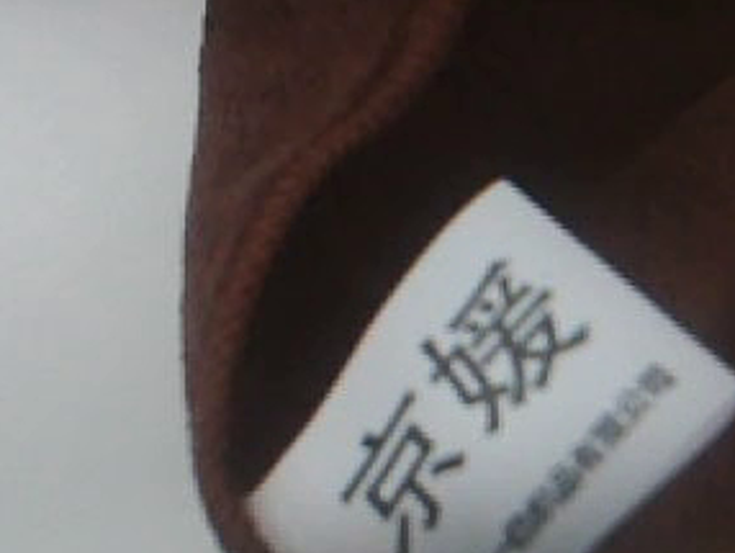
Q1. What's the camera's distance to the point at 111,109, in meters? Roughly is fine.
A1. 0.25 meters

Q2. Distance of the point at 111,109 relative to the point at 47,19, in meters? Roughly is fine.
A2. 0.02 meters

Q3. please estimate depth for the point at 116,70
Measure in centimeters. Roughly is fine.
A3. 25 centimeters

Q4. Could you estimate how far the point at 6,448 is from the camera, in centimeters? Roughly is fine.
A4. 24 centimeters

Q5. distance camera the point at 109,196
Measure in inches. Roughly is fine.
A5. 10 inches

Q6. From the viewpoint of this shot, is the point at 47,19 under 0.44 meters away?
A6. Yes

